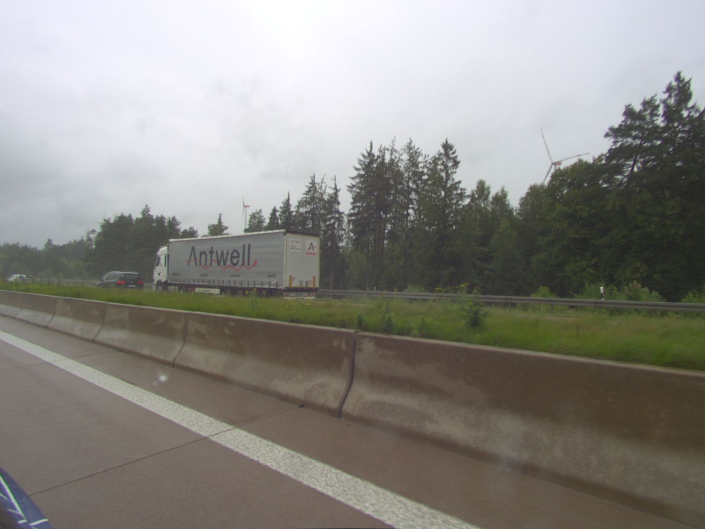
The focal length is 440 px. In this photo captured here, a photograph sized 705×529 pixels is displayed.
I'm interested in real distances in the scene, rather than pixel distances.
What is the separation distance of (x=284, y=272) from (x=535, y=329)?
19.8m

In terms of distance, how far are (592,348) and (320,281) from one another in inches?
771

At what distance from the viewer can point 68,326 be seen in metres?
10.2

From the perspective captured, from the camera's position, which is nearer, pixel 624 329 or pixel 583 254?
pixel 624 329

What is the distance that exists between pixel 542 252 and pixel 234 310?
59528 mm

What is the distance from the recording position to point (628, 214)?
1701 inches

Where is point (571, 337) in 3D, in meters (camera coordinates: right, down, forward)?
(1.81, 0.58, 3.62)

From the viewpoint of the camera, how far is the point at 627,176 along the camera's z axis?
139 ft

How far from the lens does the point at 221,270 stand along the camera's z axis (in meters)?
27.3

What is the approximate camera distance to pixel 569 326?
4.07 metres

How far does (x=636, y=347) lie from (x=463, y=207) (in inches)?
2138

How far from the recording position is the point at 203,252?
29.5 meters

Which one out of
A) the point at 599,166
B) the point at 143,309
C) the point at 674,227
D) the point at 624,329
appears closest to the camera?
the point at 624,329

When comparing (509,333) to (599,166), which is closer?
(509,333)

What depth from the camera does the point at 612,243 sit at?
43.6 m

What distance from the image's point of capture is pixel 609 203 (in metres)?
44.0

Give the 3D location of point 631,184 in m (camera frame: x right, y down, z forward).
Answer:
(27.56, -7.73, 43.42)

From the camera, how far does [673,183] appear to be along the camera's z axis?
42301 mm

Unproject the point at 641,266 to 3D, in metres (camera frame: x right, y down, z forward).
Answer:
(26.66, 0.20, 40.52)

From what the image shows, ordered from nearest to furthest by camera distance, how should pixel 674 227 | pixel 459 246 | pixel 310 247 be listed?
pixel 310 247 < pixel 674 227 < pixel 459 246

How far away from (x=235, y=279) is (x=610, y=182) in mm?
44227

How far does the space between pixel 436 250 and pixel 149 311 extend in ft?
165

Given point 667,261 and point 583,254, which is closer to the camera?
point 667,261
